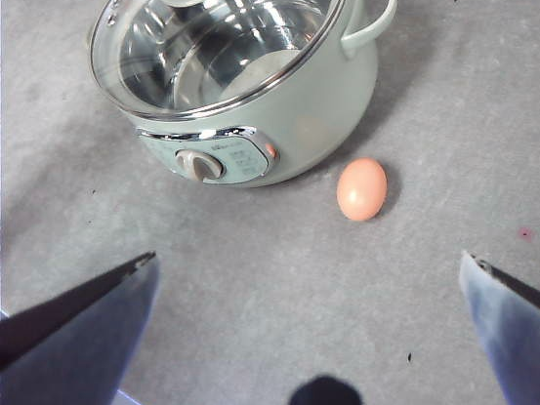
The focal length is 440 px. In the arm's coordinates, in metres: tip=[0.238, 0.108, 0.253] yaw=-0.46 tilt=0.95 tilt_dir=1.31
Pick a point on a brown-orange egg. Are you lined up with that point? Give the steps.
Brown-orange egg: pixel (361, 190)
Going straight down, the gripper lands at: (401, 376)
Gap right in the image ~ -0.016 m
Gap up in the image ~ 0.139 m
Image right, in the arm's axes = (cos(yaw), sin(yaw)) = (cos(-0.46), sin(-0.46)) = (0.896, -0.444)
Image up, in the arm's axes = (-sin(yaw), cos(yaw)) = (0.444, 0.896)
Move = gap right * image right + gap up * image up = -0.016 * (0.896, -0.444) + 0.139 * (0.444, 0.896) = (0.047, 0.132) m
New position = tip + move = (0.238, 0.108) + (0.047, 0.132) = (0.285, 0.240) m
Distance to move = sqrt(0.047**2 + 0.132**2) = 0.140 m
Lined up (within 0.02 m)? 0.140 >= 0.02, so no
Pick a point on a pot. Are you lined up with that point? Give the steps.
Pot: pixel (235, 54)
Going straight down, the gripper lands at: (401, 376)
Gap right in the image ~ -0.150 m
Gap up in the image ~ 0.329 m
Image right, in the arm's axes = (cos(yaw), sin(yaw)) = (cos(-0.46), sin(-0.46)) = (0.896, -0.444)
Image up, in the arm's axes = (-sin(yaw), cos(yaw)) = (0.444, 0.896)
Move = gap right * image right + gap up * image up = -0.150 * (0.896, -0.444) + 0.329 * (0.444, 0.896) = (0.012, 0.361) m
New position = tip + move = (0.238, 0.108) + (0.012, 0.361) = (0.250, 0.469) m
Distance to move = sqrt(0.012**2 + 0.361**2) = 0.361 m
Lined up (within 0.02 m)? 0.361 >= 0.02, so no
